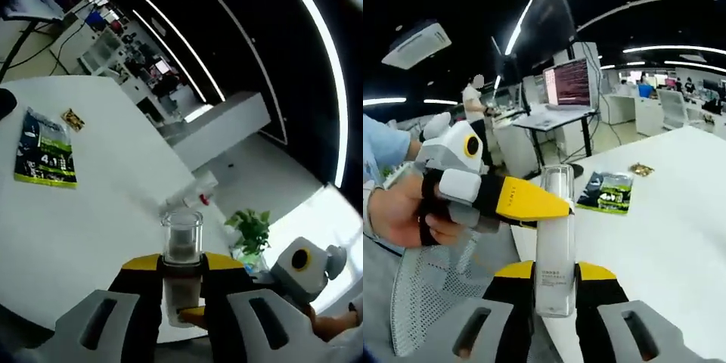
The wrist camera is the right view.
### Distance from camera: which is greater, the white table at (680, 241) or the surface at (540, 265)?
the white table at (680, 241)

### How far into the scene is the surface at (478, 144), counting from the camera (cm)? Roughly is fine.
18 cm

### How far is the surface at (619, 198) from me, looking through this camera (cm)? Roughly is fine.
32 cm

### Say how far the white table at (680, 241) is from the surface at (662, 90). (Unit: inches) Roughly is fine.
75 in

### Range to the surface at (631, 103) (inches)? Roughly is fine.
115 in

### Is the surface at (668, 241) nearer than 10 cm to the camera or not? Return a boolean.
false

